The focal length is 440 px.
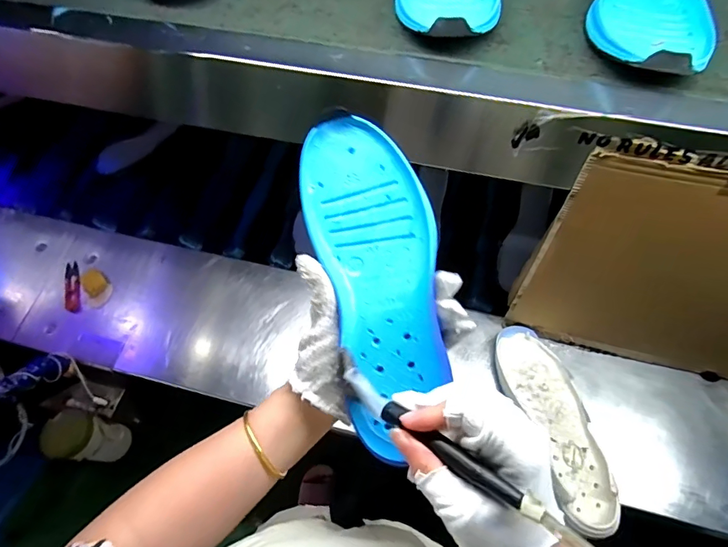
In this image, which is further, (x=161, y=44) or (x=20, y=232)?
(x=20, y=232)

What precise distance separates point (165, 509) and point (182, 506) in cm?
1.1

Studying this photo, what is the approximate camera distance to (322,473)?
1277 mm

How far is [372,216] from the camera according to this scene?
0.356m

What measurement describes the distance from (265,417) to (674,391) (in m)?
0.654

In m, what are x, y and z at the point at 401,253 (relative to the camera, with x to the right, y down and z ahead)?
(0.030, -0.016, 0.348)

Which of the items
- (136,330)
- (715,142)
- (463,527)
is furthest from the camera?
(136,330)

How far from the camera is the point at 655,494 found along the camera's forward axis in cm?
60.3

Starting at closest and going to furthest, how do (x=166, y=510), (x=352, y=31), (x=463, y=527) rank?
(x=463, y=527)
(x=166, y=510)
(x=352, y=31)

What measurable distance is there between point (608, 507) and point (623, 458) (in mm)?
96

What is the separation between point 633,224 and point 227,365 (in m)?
0.614

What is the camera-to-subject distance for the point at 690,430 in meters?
0.659

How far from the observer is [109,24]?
44.7 cm

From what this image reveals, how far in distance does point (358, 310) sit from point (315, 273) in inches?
1.76

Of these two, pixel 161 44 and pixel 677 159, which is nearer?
pixel 677 159

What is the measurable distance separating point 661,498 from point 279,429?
561 millimetres

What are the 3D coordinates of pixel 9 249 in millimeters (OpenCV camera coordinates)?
(-673, -45, 834)

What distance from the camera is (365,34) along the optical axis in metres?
0.427

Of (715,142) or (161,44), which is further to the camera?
(161,44)

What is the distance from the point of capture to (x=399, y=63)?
1.368ft

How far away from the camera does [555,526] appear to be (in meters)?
0.228

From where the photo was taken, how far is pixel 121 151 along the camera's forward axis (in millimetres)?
845

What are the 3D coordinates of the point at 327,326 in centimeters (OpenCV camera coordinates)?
(-2.9, 4.1, 34.2)
